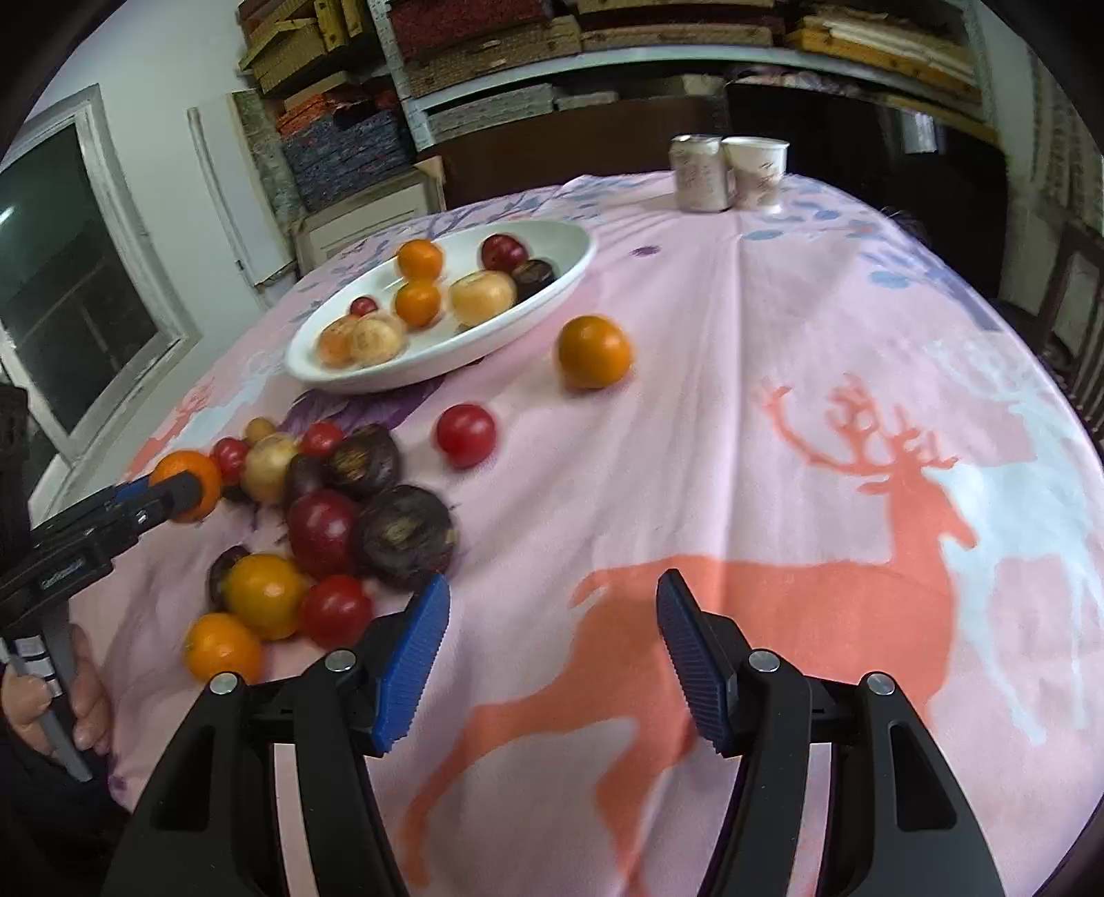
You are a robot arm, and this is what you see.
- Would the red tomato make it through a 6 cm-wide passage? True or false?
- true
